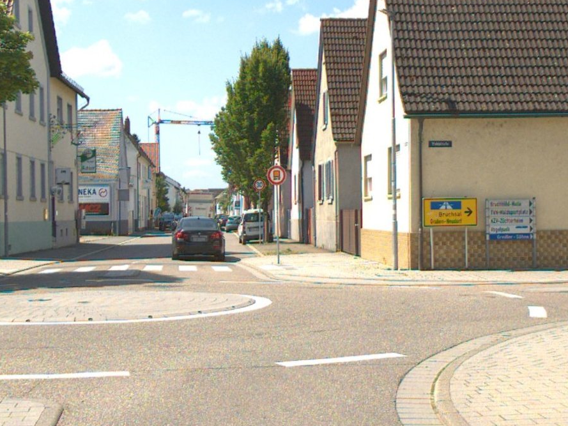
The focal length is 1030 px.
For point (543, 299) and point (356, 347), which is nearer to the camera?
point (356, 347)

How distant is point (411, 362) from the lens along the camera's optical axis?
34.7ft

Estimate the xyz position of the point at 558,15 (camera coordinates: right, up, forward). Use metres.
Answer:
(7.62, 5.26, 28.68)

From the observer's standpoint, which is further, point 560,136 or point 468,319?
point 560,136

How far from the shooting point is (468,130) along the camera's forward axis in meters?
26.3

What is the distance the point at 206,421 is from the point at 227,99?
47313 millimetres

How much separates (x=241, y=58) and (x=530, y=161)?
1173 inches

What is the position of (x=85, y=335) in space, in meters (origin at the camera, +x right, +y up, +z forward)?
(-2.44, -1.44, 12.72)

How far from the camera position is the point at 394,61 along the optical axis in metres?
26.5

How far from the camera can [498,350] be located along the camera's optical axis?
11044 millimetres

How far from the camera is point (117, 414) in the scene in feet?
25.5

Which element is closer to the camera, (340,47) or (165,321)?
(165,321)

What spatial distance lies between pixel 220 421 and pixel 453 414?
175 centimetres

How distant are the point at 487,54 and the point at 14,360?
768 inches

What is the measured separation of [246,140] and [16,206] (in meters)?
14.7

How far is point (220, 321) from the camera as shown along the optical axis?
13951mm

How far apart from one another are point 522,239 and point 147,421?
783 inches

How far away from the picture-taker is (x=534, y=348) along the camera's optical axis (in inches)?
435

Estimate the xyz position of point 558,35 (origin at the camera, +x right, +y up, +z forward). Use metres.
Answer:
(7.47, 4.61, 28.10)

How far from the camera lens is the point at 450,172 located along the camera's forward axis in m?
26.3

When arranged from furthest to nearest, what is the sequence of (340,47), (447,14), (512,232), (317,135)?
(317,135) > (340,47) > (447,14) > (512,232)

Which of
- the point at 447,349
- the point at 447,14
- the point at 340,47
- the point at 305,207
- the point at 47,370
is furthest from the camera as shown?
the point at 305,207

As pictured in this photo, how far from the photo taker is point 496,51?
27.6 metres
